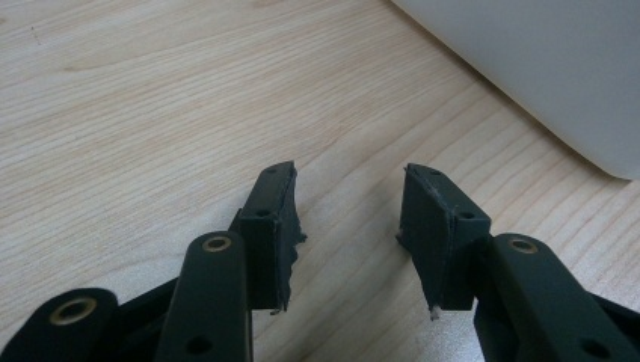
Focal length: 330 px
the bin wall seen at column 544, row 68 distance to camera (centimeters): 11.8
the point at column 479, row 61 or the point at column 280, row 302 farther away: point at column 479, row 61
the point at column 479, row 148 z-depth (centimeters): 12.7
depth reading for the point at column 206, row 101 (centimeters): 13.5
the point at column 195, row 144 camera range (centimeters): 12.5
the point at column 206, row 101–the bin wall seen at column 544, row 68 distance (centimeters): 13.0
